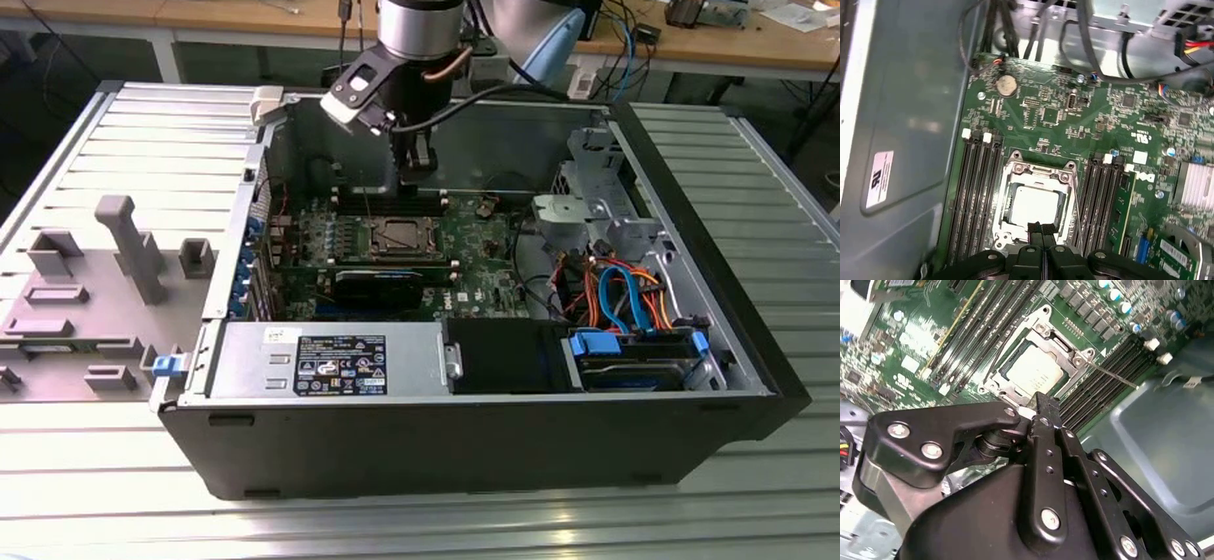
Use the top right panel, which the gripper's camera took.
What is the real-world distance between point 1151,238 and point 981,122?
20.1 centimetres

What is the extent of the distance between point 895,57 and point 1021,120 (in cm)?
13.3

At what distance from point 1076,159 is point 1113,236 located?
0.265 feet

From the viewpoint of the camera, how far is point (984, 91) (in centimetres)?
23.5

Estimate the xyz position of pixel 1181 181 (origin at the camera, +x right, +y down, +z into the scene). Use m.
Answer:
(0.151, 0.037, 0.224)

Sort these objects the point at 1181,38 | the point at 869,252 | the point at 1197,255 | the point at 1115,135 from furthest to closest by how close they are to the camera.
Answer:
the point at 1115,135, the point at 1181,38, the point at 1197,255, the point at 869,252

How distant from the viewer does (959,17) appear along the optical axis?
18.9cm

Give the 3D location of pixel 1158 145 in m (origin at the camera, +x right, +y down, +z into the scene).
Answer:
(0.132, 0.002, 0.230)

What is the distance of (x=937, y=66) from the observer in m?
0.169

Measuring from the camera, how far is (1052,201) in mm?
226

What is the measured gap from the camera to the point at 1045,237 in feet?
0.429

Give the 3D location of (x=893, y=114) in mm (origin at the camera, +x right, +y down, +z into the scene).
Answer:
(-74, -16, 127)

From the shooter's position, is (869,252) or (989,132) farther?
(989,132)

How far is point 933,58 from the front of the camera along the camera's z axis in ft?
0.526

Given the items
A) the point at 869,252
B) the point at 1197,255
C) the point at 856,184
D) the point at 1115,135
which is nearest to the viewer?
the point at 856,184

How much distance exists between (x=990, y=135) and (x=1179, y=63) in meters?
0.212

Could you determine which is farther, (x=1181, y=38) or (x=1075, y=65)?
(x=1075, y=65)

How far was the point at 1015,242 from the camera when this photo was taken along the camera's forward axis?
231 millimetres

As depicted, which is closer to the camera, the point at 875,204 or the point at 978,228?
the point at 875,204

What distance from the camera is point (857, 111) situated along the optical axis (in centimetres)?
8.8

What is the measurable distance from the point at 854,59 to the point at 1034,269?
106mm

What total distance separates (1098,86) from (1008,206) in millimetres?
151

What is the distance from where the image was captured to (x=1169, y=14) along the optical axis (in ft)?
0.704
